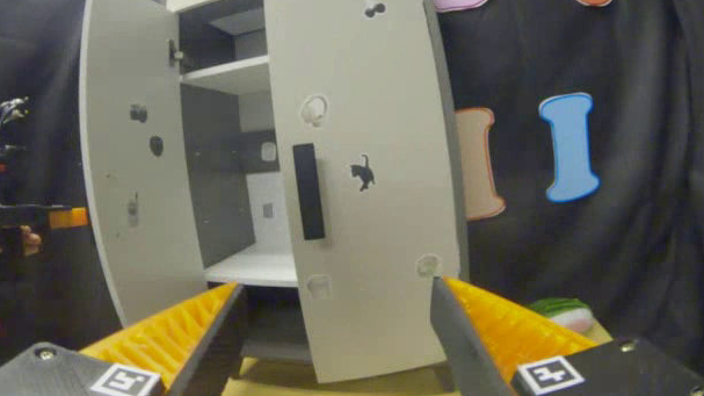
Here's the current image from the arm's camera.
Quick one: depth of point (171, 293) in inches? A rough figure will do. 24 inches
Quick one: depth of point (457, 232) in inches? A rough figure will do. 22 inches
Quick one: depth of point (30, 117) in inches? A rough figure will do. 33 inches
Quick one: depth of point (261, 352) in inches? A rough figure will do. 31 inches
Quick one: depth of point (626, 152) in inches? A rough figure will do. 32 inches
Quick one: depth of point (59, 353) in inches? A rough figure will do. 3 inches
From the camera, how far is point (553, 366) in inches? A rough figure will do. 3 inches
